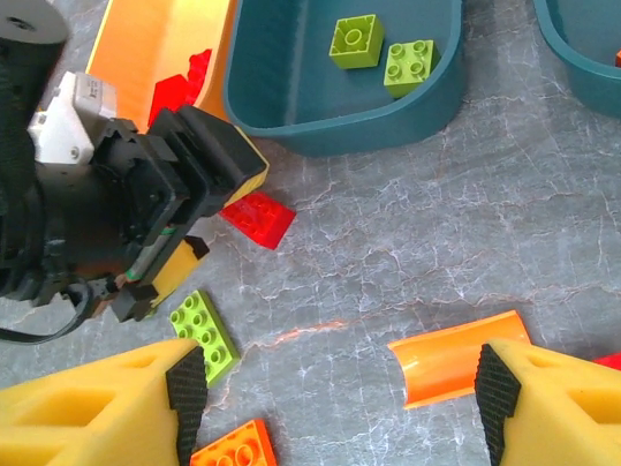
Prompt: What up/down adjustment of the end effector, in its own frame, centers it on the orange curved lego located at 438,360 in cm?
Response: Should be 10.3 centimetres down.

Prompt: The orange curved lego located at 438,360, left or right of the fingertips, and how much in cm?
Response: Best guess: 5.0 centimetres right.

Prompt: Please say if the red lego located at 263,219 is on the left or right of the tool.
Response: Left for the red lego located at 263,219.

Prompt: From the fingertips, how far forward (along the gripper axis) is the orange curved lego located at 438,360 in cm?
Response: Around 9.7 centimetres forward.

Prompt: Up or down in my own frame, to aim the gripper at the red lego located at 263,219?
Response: In gripper coordinates, pointing straight at the red lego located at 263,219 requires the gripper to move down.

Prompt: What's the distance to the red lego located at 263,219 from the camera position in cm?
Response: Roughly 31.7 centimetres from the viewpoint.

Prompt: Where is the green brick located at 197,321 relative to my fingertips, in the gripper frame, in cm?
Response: It's 10.4 centimetres left, 15.8 centimetres down and 18.5 centimetres forward.

